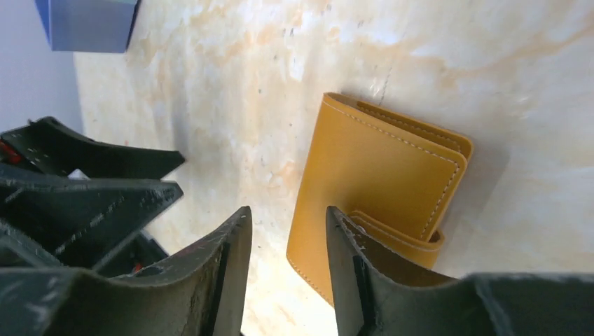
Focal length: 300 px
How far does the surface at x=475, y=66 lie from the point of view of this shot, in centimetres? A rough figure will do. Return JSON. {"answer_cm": 12}
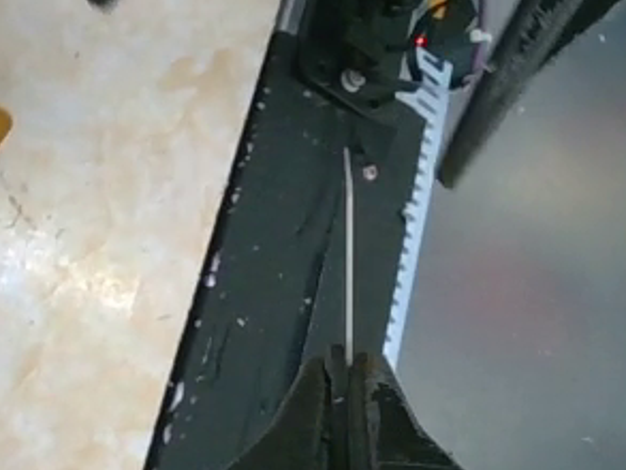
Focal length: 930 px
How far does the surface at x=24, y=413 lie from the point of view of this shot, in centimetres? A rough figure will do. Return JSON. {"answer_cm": 38}
